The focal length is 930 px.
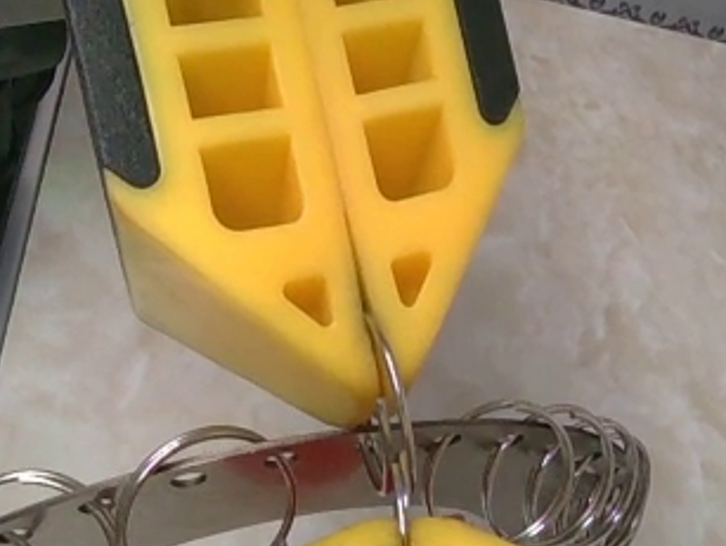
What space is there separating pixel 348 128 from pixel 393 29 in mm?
14

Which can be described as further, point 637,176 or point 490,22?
point 637,176

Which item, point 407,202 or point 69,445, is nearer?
point 407,202

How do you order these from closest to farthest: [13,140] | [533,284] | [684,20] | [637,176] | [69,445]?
1. [69,445]
2. [13,140]
3. [533,284]
4. [637,176]
5. [684,20]

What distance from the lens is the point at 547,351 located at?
19.10 inches

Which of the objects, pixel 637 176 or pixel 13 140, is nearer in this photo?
pixel 13 140

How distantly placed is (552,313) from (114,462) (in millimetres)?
239

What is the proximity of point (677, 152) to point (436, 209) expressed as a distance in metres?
0.552

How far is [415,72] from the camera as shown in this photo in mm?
117

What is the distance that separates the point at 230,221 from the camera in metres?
0.116

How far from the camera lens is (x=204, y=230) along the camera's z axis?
0.104m

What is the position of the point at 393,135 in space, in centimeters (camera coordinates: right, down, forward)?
(0.4, -1.7, 11.3)

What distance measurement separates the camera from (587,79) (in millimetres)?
636

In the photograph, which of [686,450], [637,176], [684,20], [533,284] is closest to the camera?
[686,450]

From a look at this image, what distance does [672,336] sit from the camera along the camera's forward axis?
517 millimetres

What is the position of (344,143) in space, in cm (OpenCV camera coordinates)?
(-0.2, -1.5, 10.9)

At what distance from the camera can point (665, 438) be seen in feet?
1.556

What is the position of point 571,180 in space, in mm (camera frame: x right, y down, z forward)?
(129, -57, 568)

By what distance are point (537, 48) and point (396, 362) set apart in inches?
22.52

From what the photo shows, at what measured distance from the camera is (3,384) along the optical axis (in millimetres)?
390

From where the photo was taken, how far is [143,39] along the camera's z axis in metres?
0.103

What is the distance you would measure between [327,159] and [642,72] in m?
0.606
